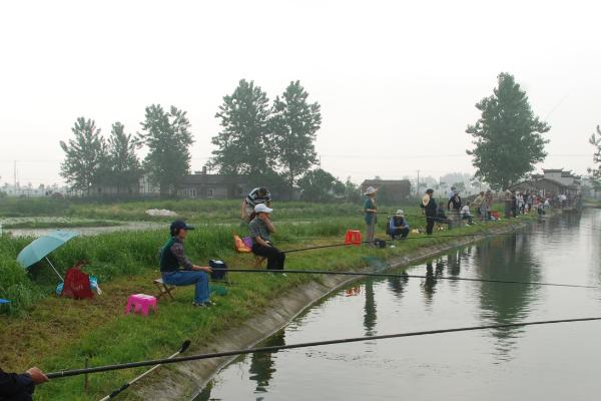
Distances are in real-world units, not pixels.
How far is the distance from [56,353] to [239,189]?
67739 millimetres

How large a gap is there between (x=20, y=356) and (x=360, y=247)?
14139 millimetres

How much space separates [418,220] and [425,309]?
1840 cm

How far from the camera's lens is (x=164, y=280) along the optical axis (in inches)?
405

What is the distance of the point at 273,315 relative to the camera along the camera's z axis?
12062 millimetres

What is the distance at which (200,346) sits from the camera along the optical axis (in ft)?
30.4

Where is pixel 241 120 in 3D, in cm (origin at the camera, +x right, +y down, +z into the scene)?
(-718, -976, 7112)

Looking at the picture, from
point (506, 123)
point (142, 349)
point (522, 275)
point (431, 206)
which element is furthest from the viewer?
point (506, 123)

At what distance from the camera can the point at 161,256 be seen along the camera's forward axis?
1027 centimetres

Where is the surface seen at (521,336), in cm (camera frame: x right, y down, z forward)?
(413, 254, 1086)

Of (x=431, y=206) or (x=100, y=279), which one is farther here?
(x=431, y=206)

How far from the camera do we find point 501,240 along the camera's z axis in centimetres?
2977

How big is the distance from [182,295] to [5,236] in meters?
4.73

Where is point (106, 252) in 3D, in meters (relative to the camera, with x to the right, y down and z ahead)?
(-4.23, 1.13, 12.68)

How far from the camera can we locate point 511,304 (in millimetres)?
13594

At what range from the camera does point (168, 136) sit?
250ft

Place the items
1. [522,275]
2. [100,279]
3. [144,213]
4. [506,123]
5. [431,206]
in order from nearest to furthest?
[100,279] < [522,275] < [431,206] < [144,213] < [506,123]

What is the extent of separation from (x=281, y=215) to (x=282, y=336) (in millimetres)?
36117

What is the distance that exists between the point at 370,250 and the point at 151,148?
201 feet

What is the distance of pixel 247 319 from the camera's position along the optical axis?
11109 mm

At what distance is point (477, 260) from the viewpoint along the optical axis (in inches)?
857

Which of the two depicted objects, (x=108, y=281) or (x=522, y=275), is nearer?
(x=108, y=281)

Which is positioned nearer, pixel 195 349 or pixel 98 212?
pixel 195 349
